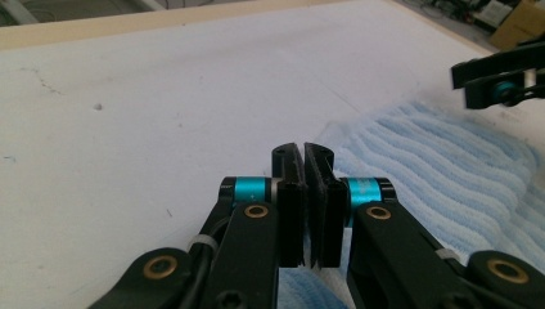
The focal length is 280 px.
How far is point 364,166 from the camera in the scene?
0.704 feet

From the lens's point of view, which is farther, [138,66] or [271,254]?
[138,66]

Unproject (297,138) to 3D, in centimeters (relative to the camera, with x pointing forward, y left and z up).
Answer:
(22.0, -2.0, 1.3)

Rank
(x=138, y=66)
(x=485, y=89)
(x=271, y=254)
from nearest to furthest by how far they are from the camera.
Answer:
1. (x=271, y=254)
2. (x=138, y=66)
3. (x=485, y=89)

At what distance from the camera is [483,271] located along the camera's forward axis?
0.054 m

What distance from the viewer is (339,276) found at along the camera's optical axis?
13.6 centimetres

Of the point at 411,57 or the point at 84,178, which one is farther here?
the point at 411,57

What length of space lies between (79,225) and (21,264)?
2.6cm

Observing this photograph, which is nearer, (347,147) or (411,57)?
(347,147)

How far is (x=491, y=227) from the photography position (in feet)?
0.656

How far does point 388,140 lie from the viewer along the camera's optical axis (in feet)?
0.794

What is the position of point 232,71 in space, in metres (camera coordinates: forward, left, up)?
(0.262, 0.038, 0.078)

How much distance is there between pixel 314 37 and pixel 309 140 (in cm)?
18.6

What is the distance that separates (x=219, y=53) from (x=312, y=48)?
0.115 metres

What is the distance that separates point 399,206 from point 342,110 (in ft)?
0.632

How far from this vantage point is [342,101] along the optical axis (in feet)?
0.879

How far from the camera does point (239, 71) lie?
26.4cm

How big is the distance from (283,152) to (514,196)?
0.739 ft

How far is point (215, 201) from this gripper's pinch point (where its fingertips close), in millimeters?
73

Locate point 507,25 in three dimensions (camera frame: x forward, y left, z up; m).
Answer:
(2.270, -1.918, 1.058)

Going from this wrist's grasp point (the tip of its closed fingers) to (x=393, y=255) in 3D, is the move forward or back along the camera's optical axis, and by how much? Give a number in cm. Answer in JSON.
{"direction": "back", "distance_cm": 5.6}

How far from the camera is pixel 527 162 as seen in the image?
0.266 m

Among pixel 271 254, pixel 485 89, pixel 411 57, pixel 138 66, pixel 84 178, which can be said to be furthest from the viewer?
pixel 411 57

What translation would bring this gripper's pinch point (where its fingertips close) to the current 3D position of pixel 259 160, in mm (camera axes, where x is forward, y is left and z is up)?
(84, 19, 3)

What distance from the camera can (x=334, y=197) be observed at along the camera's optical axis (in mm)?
80

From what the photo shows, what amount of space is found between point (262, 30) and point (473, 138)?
255 mm

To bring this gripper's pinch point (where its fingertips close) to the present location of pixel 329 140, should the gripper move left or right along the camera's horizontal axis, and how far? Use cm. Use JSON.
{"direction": "right", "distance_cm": 3.6}
